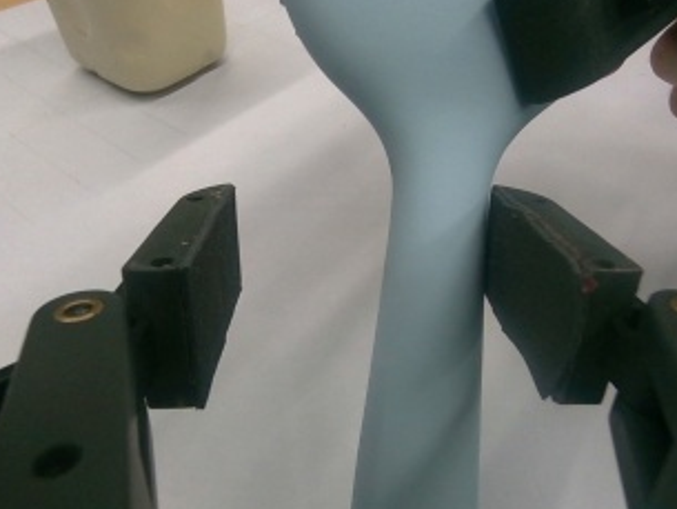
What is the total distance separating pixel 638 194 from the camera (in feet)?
0.847

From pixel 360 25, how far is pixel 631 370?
0.079 metres

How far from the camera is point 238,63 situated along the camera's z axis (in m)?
0.329

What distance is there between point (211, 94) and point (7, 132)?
11.6 cm

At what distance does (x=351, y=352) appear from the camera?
18.8 cm

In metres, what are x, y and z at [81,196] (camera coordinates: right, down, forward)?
(-0.128, -0.029, 0.238)

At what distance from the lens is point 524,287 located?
0.294 ft

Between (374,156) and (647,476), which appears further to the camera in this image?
(374,156)

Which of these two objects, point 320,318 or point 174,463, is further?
point 320,318

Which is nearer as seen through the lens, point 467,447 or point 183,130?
point 467,447

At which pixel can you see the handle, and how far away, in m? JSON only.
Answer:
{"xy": [422, 354], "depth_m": 0.099}

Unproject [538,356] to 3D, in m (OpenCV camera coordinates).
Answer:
(0.035, 0.018, 0.085)

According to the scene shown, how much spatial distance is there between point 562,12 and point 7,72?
0.347 m

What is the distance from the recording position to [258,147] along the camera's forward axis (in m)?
0.269

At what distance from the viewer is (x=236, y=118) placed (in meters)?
0.285

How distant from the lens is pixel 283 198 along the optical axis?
24.3cm

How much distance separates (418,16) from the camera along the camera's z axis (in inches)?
3.71

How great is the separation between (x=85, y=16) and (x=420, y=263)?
0.259 meters
